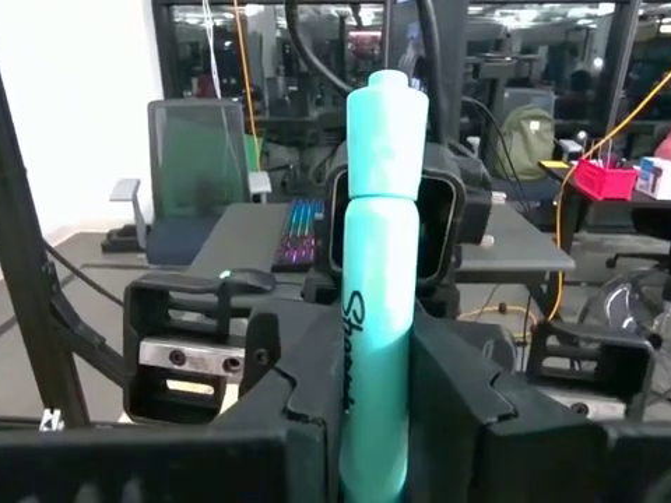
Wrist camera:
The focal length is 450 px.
point column 70, row 37–point column 576, row 333 distance (meters): 3.7
camera range to point column 157, row 134 (meters): 2.3
point column 189, row 225 depth value (meters): 2.4
more distant of point column 306, row 309 / point column 70, row 37: point column 70, row 37
which farther point column 576, row 333 or point column 446, row 352: point column 576, row 333
point column 323, row 133 distance from viewpoint (meters): 3.6
